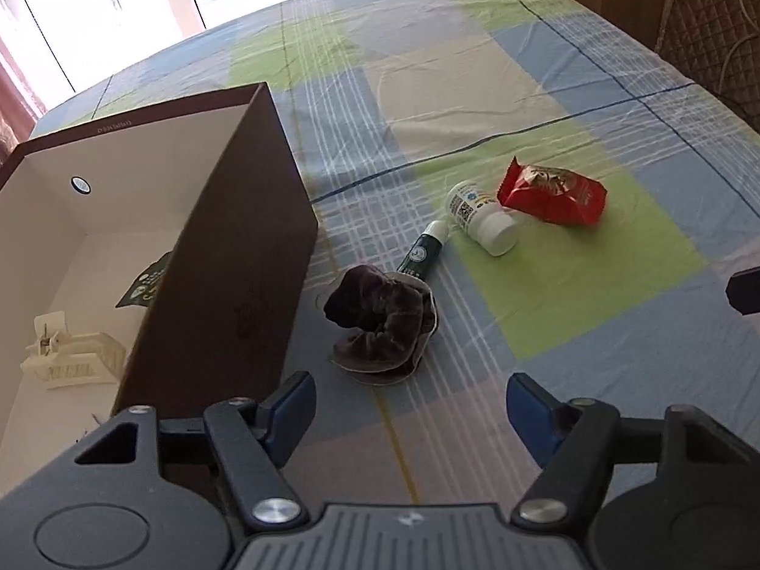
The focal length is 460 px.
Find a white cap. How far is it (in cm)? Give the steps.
Pixel: (496, 231)
Endpoints: (483, 247), (512, 218)
Apparent size = sqrt((512 - 483)**2 + (247 - 218)**2) = 41 px
Physical size ~ 2.4 cm
Depth = focal length * physical size / apparent size = 460 * 2.4 / 41 = 26.9 cm
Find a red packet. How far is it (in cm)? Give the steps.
Pixel: (557, 195)
Endpoints: (544, 221), (561, 169)
Apparent size = sqrt((561 - 544)**2 + (221 - 169)**2) = 55 px
Physical size ~ 3.6 cm
Depth = focal length * physical size / apparent size = 460 * 3.6 / 55 = 30.1 cm
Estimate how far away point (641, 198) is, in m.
0.295
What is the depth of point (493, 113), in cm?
36.8
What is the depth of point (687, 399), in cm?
20.9
